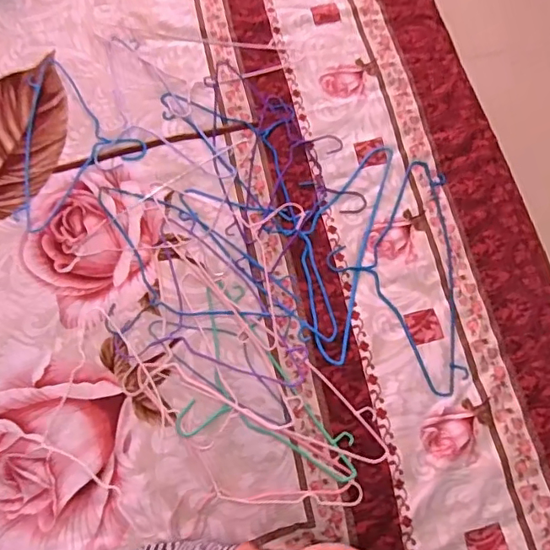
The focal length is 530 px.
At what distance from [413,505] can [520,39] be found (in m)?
1.632

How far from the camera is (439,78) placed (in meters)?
1.095

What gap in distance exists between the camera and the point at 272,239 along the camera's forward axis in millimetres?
966

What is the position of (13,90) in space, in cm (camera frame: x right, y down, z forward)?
(-53.5, -37.8, 104.0)

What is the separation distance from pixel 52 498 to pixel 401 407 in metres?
0.575

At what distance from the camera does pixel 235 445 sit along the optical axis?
2.826 feet

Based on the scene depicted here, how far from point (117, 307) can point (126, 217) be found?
17.7cm

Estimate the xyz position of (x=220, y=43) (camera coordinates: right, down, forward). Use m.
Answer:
(-0.117, -0.493, 1.091)

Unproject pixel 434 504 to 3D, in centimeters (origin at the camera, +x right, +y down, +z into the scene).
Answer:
(24.7, 35.8, 84.9)

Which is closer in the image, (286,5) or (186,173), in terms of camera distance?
(186,173)

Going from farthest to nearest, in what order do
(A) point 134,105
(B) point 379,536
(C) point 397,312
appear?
(A) point 134,105 > (C) point 397,312 > (B) point 379,536

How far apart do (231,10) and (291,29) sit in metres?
0.140

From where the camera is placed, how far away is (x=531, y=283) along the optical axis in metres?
0.967

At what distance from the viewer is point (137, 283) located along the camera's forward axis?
927 mm

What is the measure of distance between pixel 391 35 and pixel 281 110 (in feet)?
1.053

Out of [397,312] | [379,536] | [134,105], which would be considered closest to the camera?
[379,536]

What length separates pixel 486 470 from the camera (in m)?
0.865

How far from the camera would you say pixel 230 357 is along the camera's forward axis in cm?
89.5

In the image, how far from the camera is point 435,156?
103.2 centimetres

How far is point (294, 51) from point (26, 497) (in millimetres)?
965

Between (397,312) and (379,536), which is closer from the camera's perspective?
(379,536)

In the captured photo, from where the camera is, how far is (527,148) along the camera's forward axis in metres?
1.836

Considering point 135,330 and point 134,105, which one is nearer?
point 135,330
